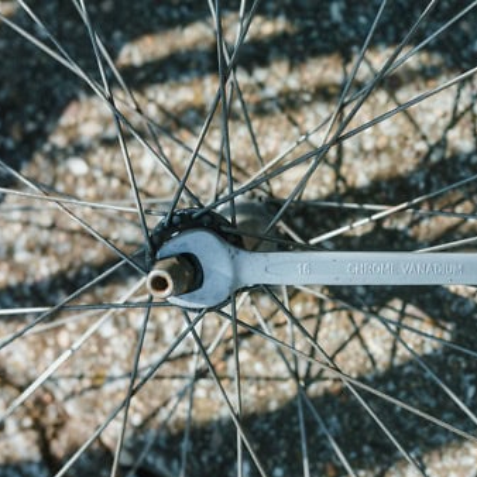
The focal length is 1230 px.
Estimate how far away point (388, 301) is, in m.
0.691
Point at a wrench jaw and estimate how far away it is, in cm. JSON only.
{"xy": [206, 266], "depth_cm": 51.1}
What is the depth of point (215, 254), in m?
0.509
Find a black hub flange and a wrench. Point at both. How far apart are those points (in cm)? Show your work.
Black hub flange: at (191, 223), depth: about 52.3 cm
Wrench: at (367, 271), depth: about 50.2 cm
Difference in the image plane: about 7.7 cm
Depth difference = 52.3 - 50.2 = 2.1 cm
Straight-line distance = sqrt(difference in the image plane^2 + depth difference^2) = sqrt(7.7^2 + 2.1^2) = 8.0 cm
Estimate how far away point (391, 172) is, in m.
0.695
